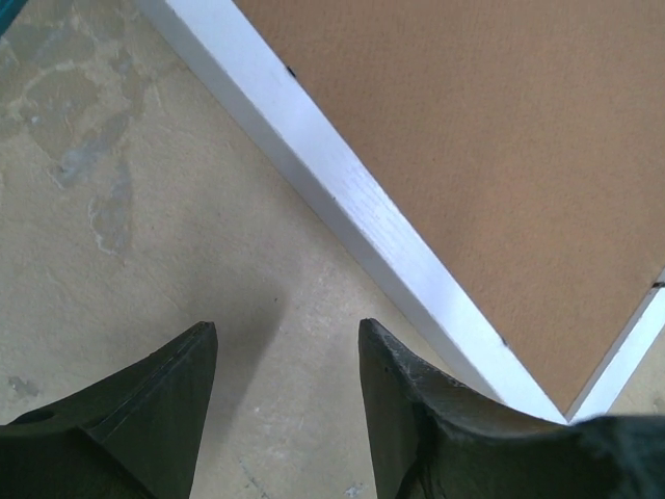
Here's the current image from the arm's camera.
Compute the depth of pixel (663,73) in camera coordinates. Reply in plain English. -> The distance between the camera and pixel (663,73) comes out to 258 millimeters.
Tell me the distance between the camera and pixel (418,469). Reply in plain English. -> The camera depth at pixel (418,469) is 74 millimeters.
Guess how far pixel (434,291) is from the lens. Reply in plain English. -> By my estimate, pixel (434,291) is 183 millimeters from the camera.
Estimate how far pixel (129,410) lies from pixel (417,200) in the physical scene. Reply in plain English. -> Taking depth into account, pixel (417,200) and pixel (129,410) are 144 millimeters apart.
Hey, which is nearer the camera, pixel (417,200) or pixel (129,410)? Reply in plain English. -> Between pixel (417,200) and pixel (129,410), the lens is nearest to pixel (129,410).
Report the point-to-point distance between pixel (418,469) and pixel (663,73). Reply in plain English. -> Measured point to point, pixel (418,469) and pixel (663,73) are 285 millimeters apart.
How far does the camera sit from pixel (274,203)? Reply in plain English. -> Measured from the camera, pixel (274,203) is 176 millimeters away.
What's the camera's distance to pixel (151,188)? Reply in plain English. -> The distance between the lens and pixel (151,188) is 156 millimeters.
